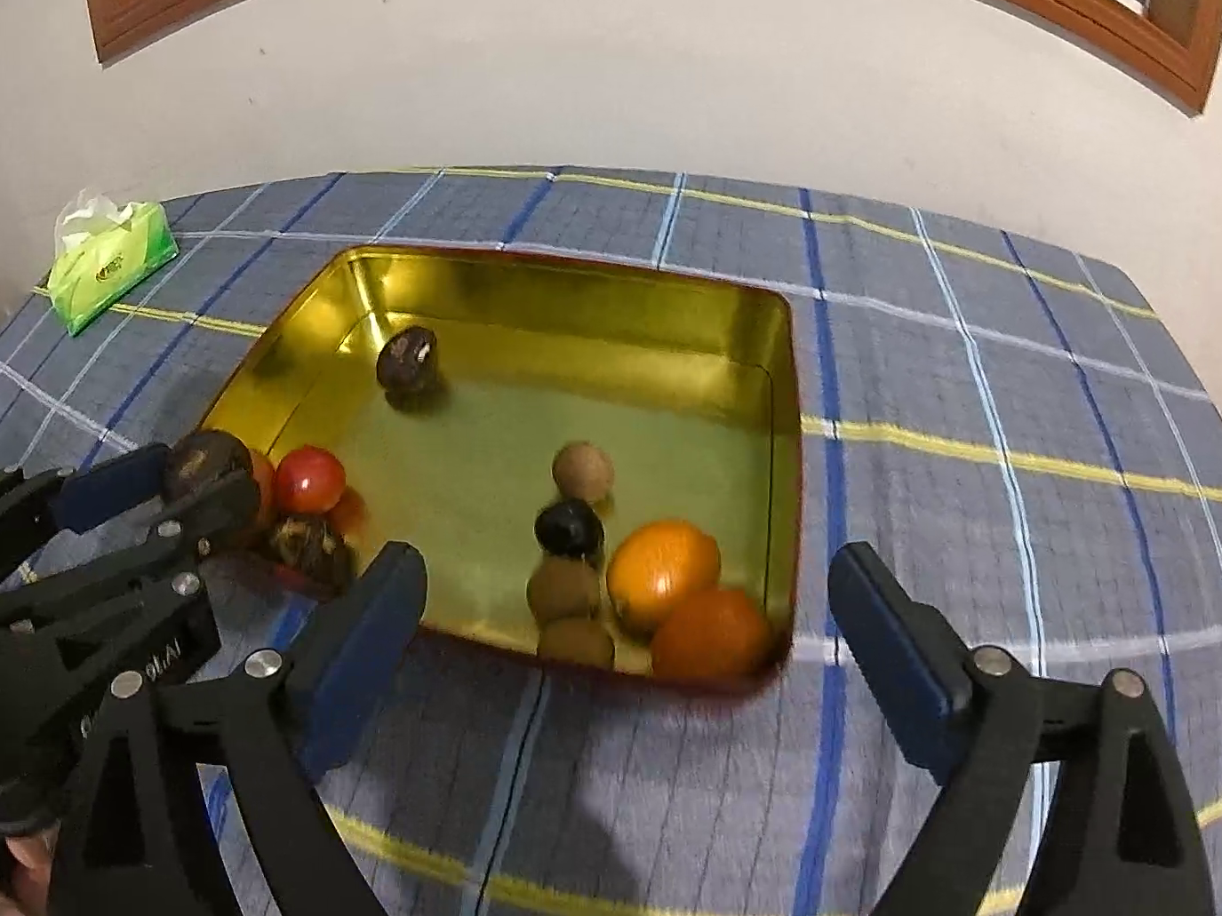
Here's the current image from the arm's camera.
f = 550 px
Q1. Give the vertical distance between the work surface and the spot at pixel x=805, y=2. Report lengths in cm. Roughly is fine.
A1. 15 cm

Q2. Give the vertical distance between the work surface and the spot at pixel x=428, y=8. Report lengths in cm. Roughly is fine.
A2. 14 cm

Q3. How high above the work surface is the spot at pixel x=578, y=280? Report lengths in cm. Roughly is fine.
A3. 4 cm

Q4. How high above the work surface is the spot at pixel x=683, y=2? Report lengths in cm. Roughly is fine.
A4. 14 cm

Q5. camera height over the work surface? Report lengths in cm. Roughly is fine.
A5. 19 cm

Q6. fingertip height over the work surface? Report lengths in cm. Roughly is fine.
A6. 7 cm

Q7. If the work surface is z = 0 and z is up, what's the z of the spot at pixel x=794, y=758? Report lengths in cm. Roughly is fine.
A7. 0 cm

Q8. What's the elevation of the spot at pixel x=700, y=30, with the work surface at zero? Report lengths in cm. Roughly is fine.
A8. 11 cm

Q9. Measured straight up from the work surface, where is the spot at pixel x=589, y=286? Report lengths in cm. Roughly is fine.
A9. 4 cm

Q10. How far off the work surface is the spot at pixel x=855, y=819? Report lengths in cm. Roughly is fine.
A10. 0 cm

